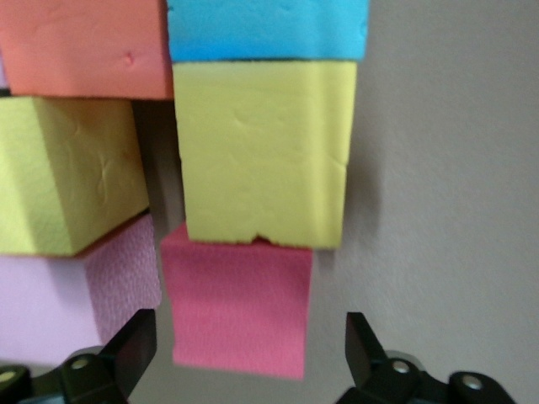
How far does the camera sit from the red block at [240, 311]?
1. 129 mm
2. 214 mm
1
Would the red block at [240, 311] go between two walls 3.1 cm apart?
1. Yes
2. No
2
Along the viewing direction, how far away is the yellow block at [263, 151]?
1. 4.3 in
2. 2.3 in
1
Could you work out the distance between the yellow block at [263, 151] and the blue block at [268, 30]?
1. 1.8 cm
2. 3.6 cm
2
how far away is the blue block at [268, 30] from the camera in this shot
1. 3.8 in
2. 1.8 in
1
